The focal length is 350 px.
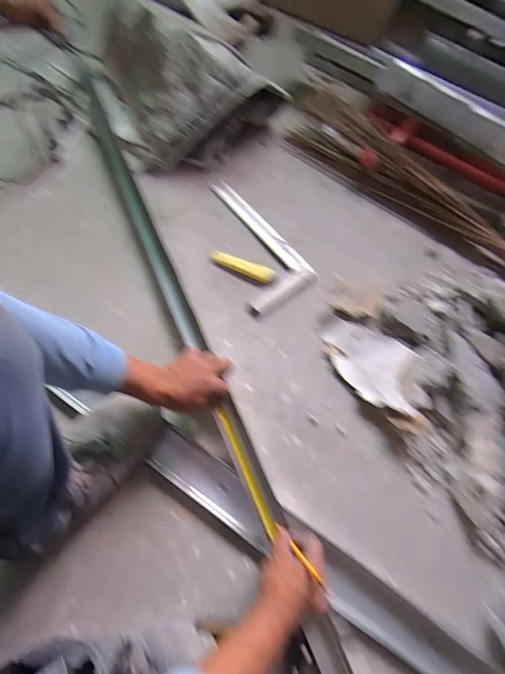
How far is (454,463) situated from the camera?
24.73 inches

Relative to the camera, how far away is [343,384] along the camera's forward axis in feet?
2.26

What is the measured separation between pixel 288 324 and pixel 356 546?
414 millimetres

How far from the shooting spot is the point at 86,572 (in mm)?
569

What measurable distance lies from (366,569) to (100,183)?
3.232ft

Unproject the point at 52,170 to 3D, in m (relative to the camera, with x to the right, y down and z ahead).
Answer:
(-0.505, -0.420, 0.889)

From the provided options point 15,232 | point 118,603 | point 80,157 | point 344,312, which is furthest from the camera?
point 80,157

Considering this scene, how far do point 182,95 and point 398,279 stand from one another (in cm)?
67.1

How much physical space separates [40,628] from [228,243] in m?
0.76

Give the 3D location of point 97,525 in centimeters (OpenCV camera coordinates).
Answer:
(-26.4, 32.0, 59.9)

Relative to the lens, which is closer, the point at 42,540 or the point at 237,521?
the point at 42,540

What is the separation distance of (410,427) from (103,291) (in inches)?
27.05

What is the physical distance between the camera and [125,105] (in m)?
0.94

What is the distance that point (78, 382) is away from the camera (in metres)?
0.47

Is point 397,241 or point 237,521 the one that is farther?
point 397,241

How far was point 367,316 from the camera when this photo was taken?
732 mm

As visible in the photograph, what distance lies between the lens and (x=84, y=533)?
59.6 cm

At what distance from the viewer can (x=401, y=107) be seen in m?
0.89

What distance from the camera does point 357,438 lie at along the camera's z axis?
2.120ft

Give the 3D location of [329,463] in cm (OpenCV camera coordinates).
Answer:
(13.7, 22.7, 63.0)

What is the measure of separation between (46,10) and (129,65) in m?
0.38

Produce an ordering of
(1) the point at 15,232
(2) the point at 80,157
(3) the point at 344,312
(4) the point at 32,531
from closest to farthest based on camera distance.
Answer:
(4) the point at 32,531
(3) the point at 344,312
(1) the point at 15,232
(2) the point at 80,157

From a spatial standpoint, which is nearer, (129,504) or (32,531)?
(32,531)
